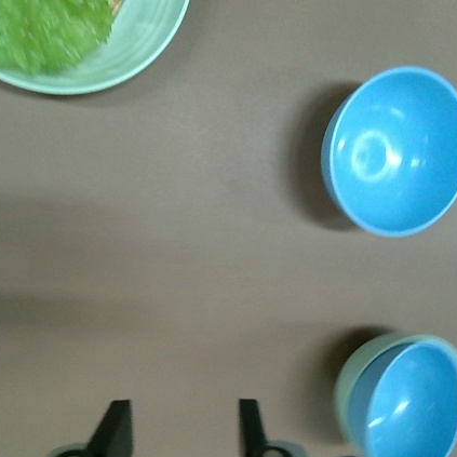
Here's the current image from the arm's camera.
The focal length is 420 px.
State the lateral offset of the green bowl located at [145, 26] with respect to the gripper tips. Approximately 4.0 centimeters left.
Robot, how far are your fingertips from the blue bowl located at [408, 399]? Around 35.7 centimeters to the blue bowl located at [408, 399].
How far must the end effector move forward until its tips are level with the green bowl located at [145, 26]? About 16.9 centimeters, forward only.
If I want the jaws centered on the green bowl located at [145, 26] vertically in the wrist view, how far up or down do I go? Nudge it 22.7 centimeters up.
